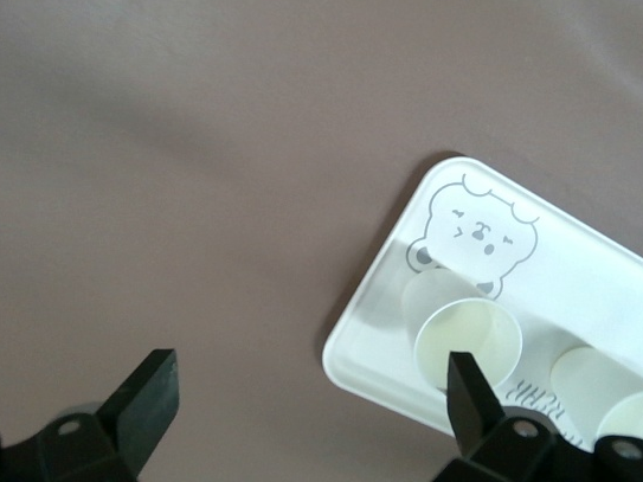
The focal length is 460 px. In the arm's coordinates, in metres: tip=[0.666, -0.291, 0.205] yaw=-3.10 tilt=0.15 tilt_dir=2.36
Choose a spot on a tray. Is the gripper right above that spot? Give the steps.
Tray: at (599, 281)
Where the gripper would land: (302, 229)
Error right in the picture ≈ 0.260 m
Error up in the picture ≈ -0.059 m
Picture right, in the arm's axes = (cos(yaw), sin(yaw)) = (cos(-3.10), sin(-3.10)) = (-0.999, -0.042)
Picture up, in the arm's axes = (-sin(yaw), cos(yaw)) = (0.042, -0.999)
Move = error right · picture right + error up · picture up = 0.260 · (-0.999, -0.042) + (-0.059) · (0.042, -0.999) = (-0.262, 0.048) m
Goal = tip + move = (0.666, -0.291) + (-0.262, 0.048) = (0.404, -0.243) m
Distance to move = √((-0.262)² + 0.048²) = 0.266 m
Lined up (within 0.02 m)? 0.266 ≥ 0.02, so no
